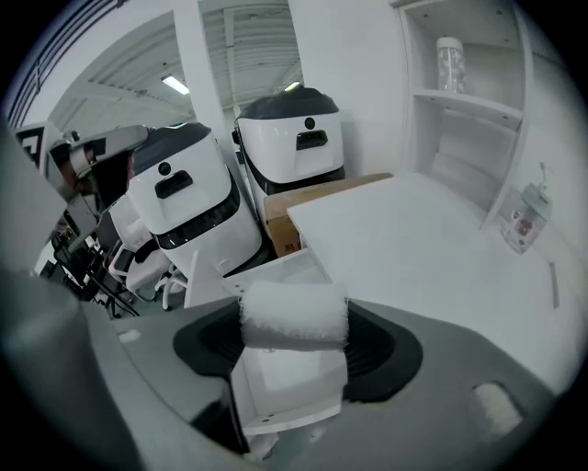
How far from the camera would you say the small white fuzzy roll is?
2.9 inches.
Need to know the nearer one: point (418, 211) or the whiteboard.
This photo doesn't show any whiteboard.
